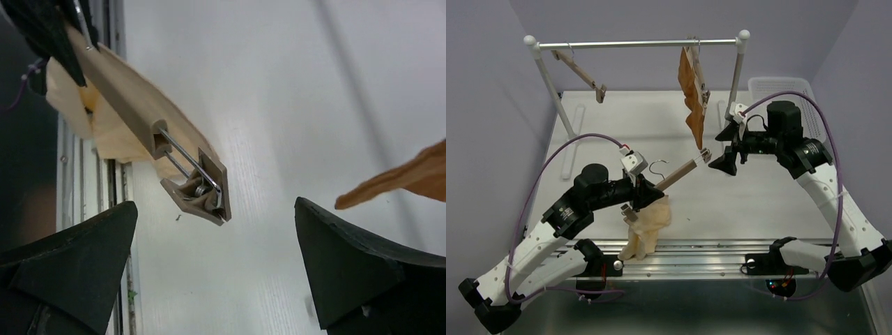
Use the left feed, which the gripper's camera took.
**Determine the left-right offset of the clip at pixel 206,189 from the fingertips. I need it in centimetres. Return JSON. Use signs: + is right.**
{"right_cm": -0.4}

